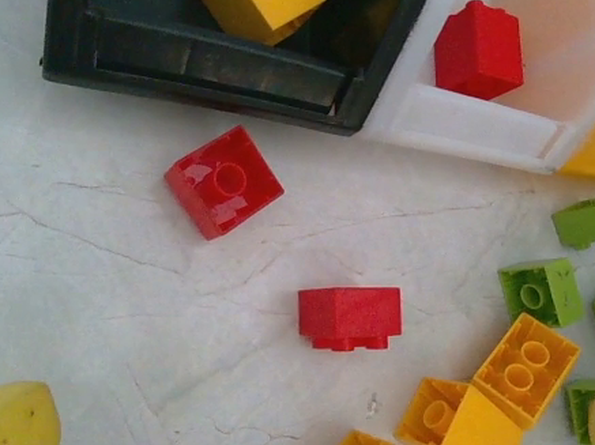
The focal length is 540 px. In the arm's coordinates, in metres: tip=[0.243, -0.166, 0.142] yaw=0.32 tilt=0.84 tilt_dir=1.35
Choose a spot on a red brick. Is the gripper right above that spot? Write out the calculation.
Red brick: pixel (350, 317)
Where the gripper would land: (153, 372)
Error right in the picture ≈ 0.065 m
Error up in the picture ≈ 0.019 m
Picture right, in the arm's axes = (cos(yaw), sin(yaw)) = (cos(0.32), sin(0.32)) = (0.949, 0.315)
Picture up, in the arm's axes = (-sin(yaw), cos(yaw)) = (-0.315, 0.949)
Move = error right * picture right + error up * picture up = 0.065 * (0.949, 0.315) + 0.019 * (-0.315, 0.949) = (0.056, 0.039) m
Goal = tip + move = (0.243, -0.166) + (0.056, 0.039) = (0.299, -0.127) m
Distance to move = sqrt(0.056^2 + 0.039^2) = 0.068 m
Lined up (within 0.02 m)? 0.068 >= 0.02, so no
